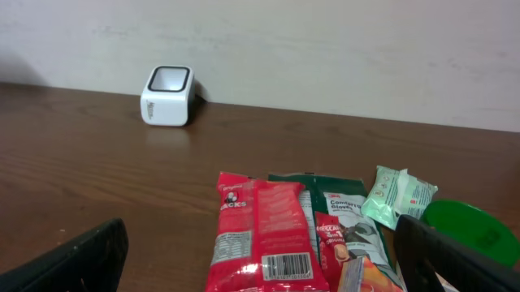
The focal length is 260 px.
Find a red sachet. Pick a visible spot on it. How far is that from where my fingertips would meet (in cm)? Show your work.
Where the fingertips would meet: pixel (256, 241), depth ≈ 9.5 cm
Red sachet: pixel (333, 235), depth ≈ 27.8 cm
Ahead = object depth - fingertip depth = 27.8 - 9.5 = 18.3 cm
Right of the fingertips ≈ 8.0 cm
Down from the fingertips ≈ 6.1 cm
Total distance = √(ahead² + right² + down²) = √(18.3² + 8.0² + 6.1²) = 20.9 cm
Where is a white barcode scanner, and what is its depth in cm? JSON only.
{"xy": [166, 96], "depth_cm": 48.6}
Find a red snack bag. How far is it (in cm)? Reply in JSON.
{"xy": [258, 235], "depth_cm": 25.9}
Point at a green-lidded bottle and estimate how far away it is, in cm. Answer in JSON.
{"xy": [465, 227], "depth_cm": 22.2}
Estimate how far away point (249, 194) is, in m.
0.306
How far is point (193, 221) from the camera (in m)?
0.317
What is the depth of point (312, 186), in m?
0.367
